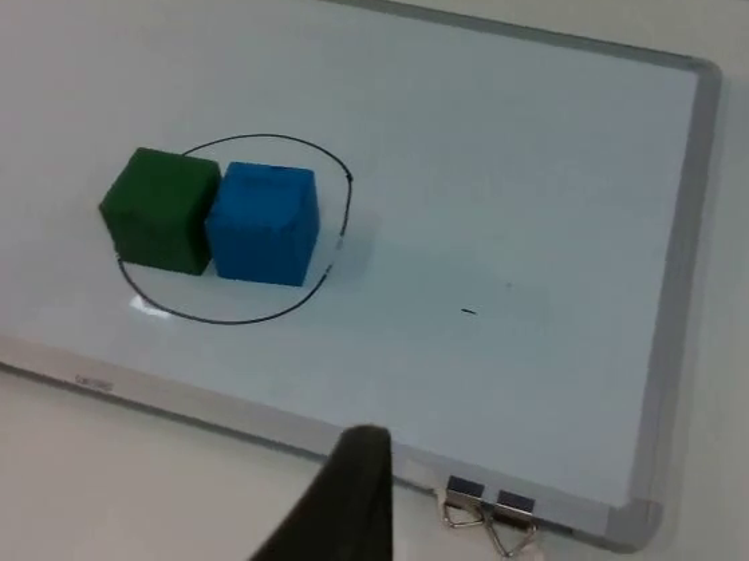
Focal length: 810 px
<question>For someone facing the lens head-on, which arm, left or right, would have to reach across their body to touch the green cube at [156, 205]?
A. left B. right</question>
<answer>A</answer>
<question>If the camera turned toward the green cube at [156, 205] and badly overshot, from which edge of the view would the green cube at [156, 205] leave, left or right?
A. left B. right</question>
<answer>B</answer>
